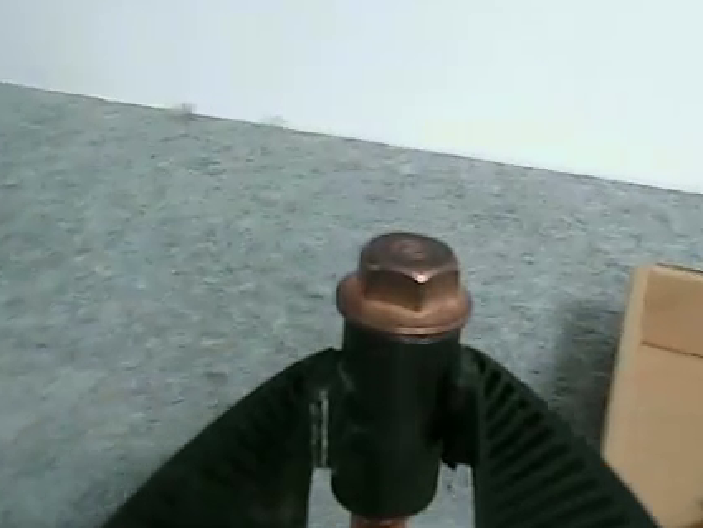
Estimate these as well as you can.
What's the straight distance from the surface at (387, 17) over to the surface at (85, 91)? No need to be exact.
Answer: 218 mm
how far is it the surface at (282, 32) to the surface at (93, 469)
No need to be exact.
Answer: 289 mm
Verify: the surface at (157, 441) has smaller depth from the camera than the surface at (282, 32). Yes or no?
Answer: yes
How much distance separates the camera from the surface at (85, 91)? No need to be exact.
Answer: 521 mm
